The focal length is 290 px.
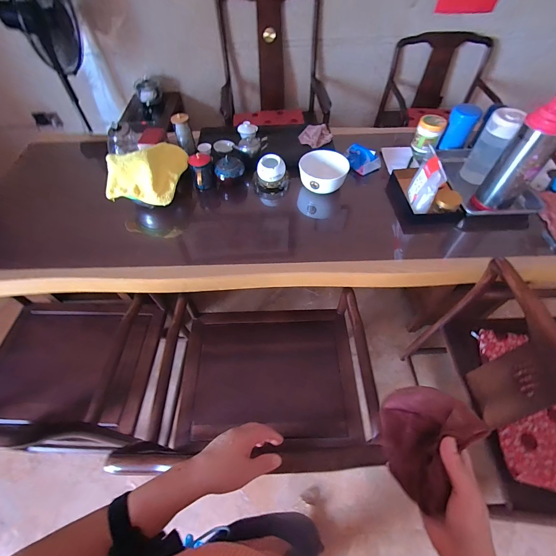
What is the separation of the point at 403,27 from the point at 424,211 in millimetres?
1642

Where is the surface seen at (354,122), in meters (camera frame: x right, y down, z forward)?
(0.600, -1.216, 2.255)

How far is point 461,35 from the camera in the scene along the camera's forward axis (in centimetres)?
189.6

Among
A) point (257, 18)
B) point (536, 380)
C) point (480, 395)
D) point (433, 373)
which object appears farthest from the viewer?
point (257, 18)

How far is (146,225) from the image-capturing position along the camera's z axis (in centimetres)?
118.8

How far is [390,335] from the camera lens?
62.93 inches

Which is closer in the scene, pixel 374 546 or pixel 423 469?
pixel 423 469

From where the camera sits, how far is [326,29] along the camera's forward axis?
1.845 m

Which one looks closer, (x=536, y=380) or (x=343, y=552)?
(x=536, y=380)

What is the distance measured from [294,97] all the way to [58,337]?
205.9 centimetres

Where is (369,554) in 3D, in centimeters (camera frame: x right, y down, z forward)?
(35.0, 105.5, 110.0)

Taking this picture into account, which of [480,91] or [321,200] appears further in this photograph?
[480,91]

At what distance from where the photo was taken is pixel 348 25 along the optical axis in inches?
72.63

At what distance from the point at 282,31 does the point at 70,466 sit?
103.05 inches

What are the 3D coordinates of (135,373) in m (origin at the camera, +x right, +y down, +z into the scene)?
(-0.515, 0.342, 1.037)

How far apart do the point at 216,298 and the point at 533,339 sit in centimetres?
141.8

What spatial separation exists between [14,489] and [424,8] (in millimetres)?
3400

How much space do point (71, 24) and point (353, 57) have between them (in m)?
1.751

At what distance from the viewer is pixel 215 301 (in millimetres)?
1711

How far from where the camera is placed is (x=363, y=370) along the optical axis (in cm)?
83.6

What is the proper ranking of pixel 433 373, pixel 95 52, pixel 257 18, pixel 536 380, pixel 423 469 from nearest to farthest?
pixel 423 469 → pixel 536 380 → pixel 433 373 → pixel 257 18 → pixel 95 52

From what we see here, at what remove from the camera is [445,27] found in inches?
72.66

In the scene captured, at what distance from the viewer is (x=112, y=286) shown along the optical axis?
3.448 feet
